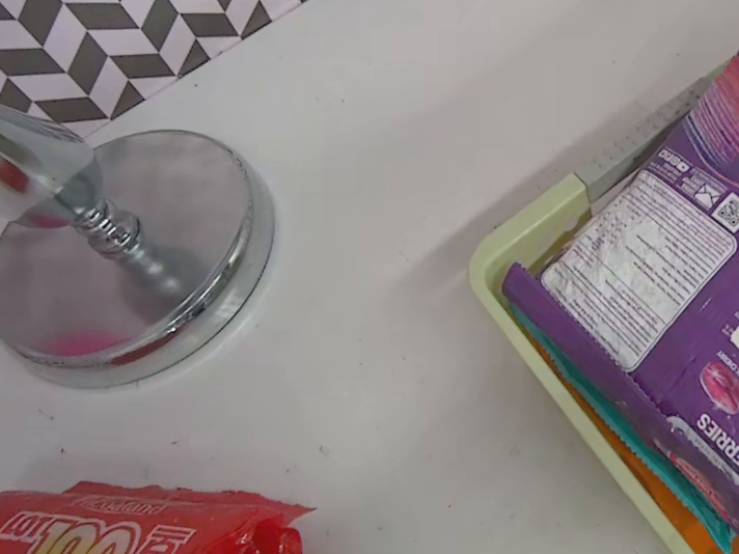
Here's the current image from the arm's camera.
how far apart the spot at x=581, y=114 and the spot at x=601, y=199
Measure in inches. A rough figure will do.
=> roughly 5 in
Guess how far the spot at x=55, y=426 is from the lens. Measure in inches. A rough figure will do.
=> Roughly 18 in from the viewpoint.
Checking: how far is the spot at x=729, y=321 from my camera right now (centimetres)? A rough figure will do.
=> Close to 25 cm.
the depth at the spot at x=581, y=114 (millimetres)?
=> The camera is 418 mm from the spot at x=581, y=114.
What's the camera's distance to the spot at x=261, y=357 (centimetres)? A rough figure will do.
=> Looks like 42 cm.
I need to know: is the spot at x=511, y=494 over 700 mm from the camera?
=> no
